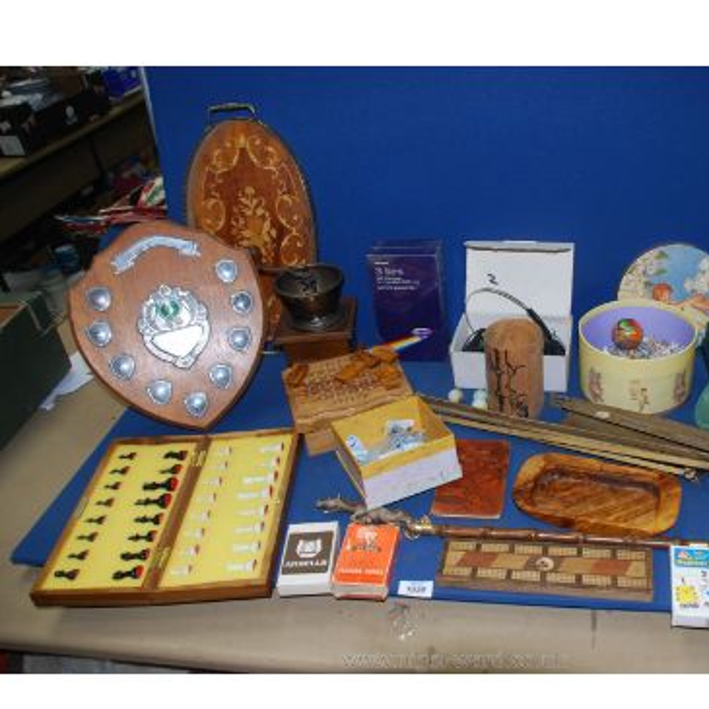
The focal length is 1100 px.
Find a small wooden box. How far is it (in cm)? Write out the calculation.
Position in the image: (175, 523)
Endpoints: (32, 591), (292, 471)
Span in the image = sqrt((292 - 32)^2 + (591 - 471)^2) = 286 px
Real span: about 35.4 cm
Distance = focal length * real span / span in the image = 1100 * 35.4 / 286 = 136.2 cm
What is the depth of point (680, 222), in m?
1.536
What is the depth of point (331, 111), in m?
1.524
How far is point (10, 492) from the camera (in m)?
1.504
